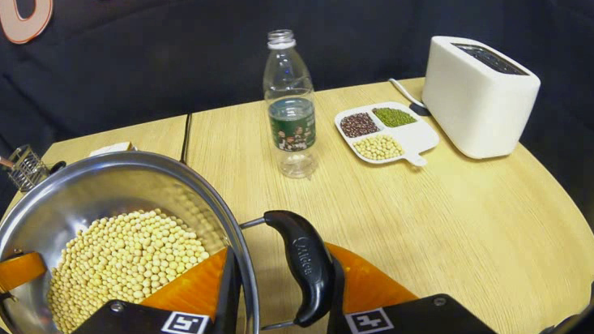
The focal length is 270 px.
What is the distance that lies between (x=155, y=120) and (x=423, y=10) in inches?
31.61

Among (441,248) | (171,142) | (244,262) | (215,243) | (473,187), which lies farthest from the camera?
(171,142)

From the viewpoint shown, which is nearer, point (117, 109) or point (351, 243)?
point (351, 243)

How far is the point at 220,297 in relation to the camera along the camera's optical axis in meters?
0.09

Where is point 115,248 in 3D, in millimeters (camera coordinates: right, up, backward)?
(-160, -91, -183)

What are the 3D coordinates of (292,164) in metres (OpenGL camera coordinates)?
(-0.005, 0.004, -0.362)

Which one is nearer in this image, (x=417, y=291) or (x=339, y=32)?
(x=417, y=291)

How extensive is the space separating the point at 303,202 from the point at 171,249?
198 millimetres

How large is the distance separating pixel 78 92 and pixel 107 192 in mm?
522

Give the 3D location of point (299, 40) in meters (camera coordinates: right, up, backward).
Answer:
(0.011, 0.334, -0.545)

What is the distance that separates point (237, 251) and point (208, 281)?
2.7cm

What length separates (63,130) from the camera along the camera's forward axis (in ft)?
1.72

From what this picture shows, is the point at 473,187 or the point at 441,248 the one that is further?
the point at 473,187

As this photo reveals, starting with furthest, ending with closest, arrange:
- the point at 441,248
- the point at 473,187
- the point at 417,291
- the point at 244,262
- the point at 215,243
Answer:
the point at 473,187
the point at 441,248
the point at 417,291
the point at 215,243
the point at 244,262

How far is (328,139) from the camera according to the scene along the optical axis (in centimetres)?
44.4

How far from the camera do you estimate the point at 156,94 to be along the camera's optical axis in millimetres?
554

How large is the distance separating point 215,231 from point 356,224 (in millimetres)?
191

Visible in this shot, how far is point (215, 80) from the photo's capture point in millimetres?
572

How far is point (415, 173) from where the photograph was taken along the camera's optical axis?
0.36 meters

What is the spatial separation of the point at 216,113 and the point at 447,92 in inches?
18.90

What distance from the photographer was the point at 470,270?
23.0 cm

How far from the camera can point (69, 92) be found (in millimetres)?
453

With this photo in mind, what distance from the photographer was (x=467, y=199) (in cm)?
30.6
